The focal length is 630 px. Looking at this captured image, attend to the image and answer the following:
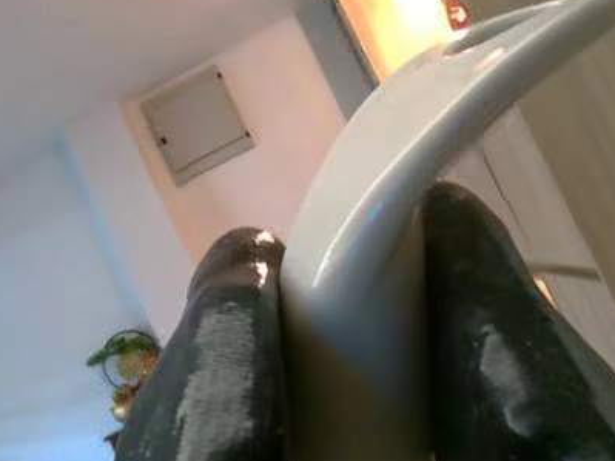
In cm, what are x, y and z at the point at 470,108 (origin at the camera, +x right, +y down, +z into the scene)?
(1.7, -1.3, 6.7)

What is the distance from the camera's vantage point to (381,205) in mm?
67

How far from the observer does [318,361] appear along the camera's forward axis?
2.83 inches

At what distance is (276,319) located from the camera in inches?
2.80

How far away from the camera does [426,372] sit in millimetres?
74

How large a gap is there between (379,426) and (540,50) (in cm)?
4.6

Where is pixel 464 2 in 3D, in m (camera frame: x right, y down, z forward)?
(0.249, -0.362, 1.021)

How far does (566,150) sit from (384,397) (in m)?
1.012

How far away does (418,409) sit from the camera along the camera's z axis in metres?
0.075

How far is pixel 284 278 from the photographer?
76 mm

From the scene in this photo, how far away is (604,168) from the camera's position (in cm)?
98.3

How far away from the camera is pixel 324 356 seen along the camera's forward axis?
72mm

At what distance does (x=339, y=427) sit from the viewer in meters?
0.074

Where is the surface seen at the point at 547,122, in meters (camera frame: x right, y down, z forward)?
(0.376, -0.168, 1.000)
